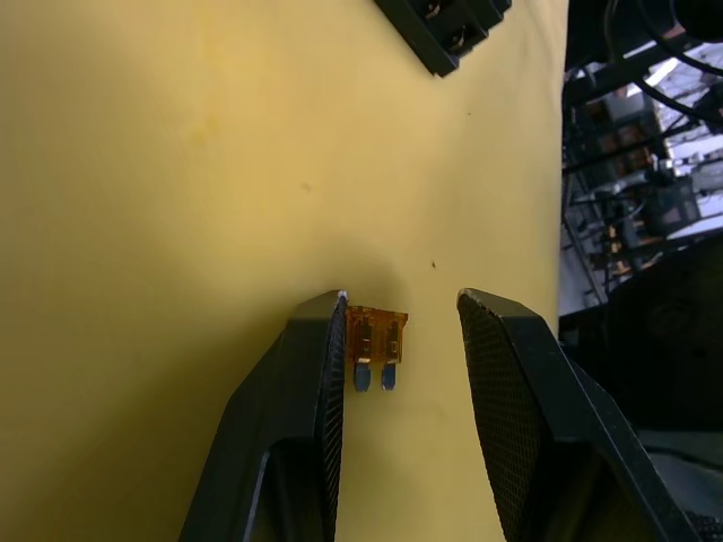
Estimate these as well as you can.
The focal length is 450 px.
Input: At which pixel can you see the small amber-yellow plastic fuse, and how far away, in centimetres? Format: JSON
Output: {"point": [377, 342], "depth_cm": 10.0}
